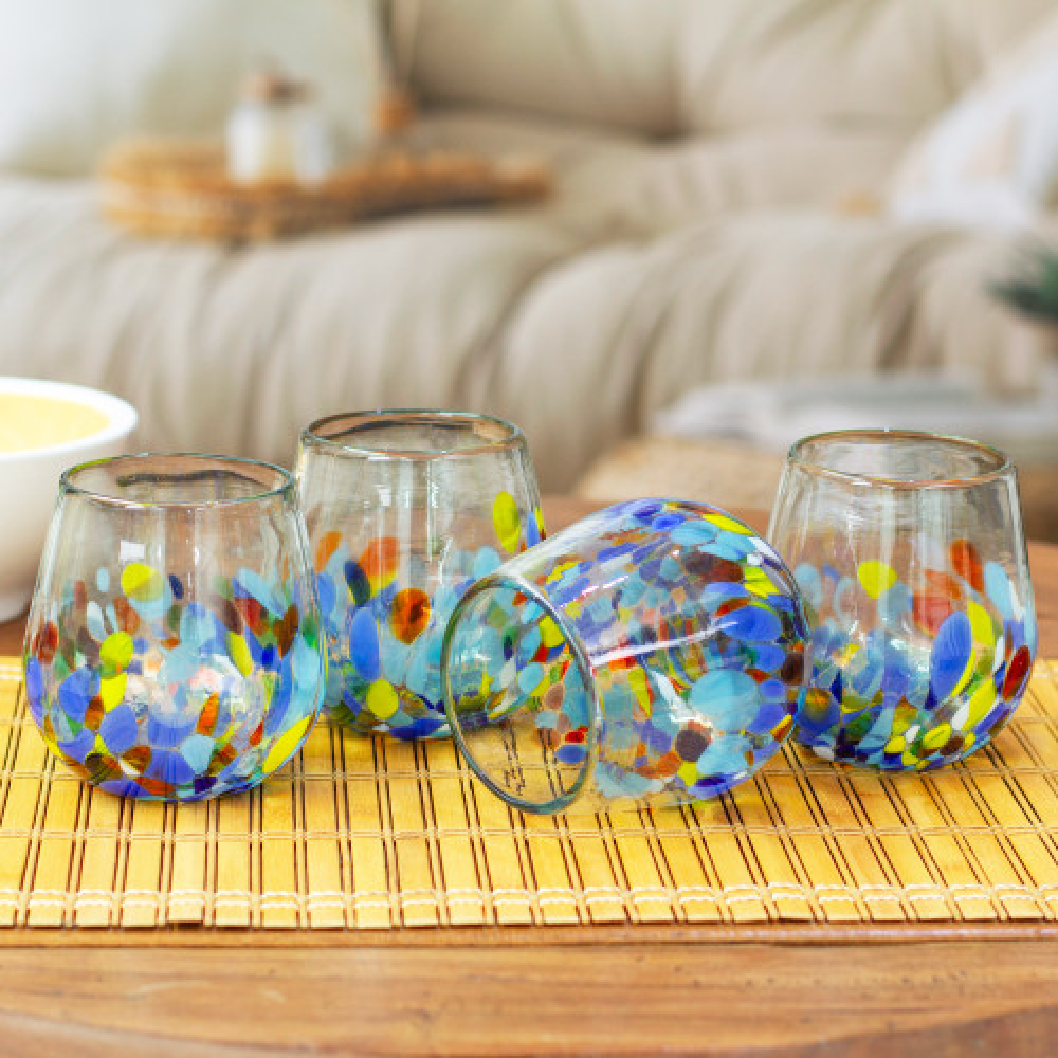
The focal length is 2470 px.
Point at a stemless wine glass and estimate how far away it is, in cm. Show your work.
Pixel: (629, 661)
Endpoints: (451, 720), (798, 602)
Apparent size = √((798 - 451)² + (720 - 602)²) = 367 px
True size ≈ 11.2 cm
Depth = focal length × true size / apparent size = 2470 × 11.2 / 367 = 75.4 cm
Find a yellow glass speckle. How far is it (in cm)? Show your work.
Pixel: (506, 521)
Endpoints: (502, 491), (513, 553)
Apparent size = √((513 - 502)² + (553 - 491)²) = 63 px
True size ≈ 2.0 cm
Depth = focal length × true size / apparent size = 2470 × 2.0 / 63 = 78.4 cm
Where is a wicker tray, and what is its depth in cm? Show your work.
Pixel: (295, 210)
Endpoints: (104, 193), (549, 185)
Apparent size = √((549 - 104)² + (193 - 185)²) = 445 px
True size ≈ 38.8 cm
Depth = focal length × true size / apparent size = 2470 × 38.8 / 445 = 215.4 cm
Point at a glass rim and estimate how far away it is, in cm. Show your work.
Pixel: (176, 504)
Endpoints: (60, 481), (295, 485)
Apparent size = √((295 - 60)² + (485 - 481)²) = 235 px
True size ≈ 7.2 cm
Depth = focal length × true size / apparent size = 2470 × 7.2 / 235 = 75.7 cm
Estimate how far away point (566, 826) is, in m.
0.761
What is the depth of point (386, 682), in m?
0.801
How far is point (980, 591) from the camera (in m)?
0.788
